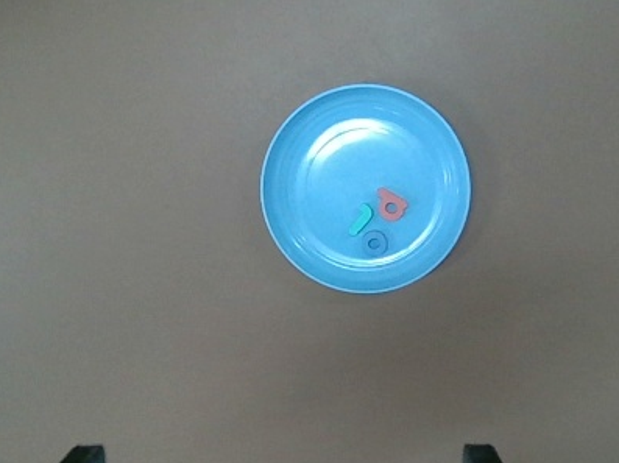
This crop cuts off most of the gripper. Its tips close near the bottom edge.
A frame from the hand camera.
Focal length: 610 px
**Question:** For the next grasp on the blue plate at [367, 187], shift left or shift right? Tell me briefly.
**Answer:** The blue plate lies to the gripper's right.

**Question:** Say the depth of the blue plate. Tell me briefly.
**Answer:** The scene depth at the blue plate is 586 mm.

**Question:** Per the end effector's camera, does it need to go up or down to point at the blue plate? Answer in a sentence.
**Answer:** As shown by the wrist cam, the gripper reaches the blue plate in aim by moving up.

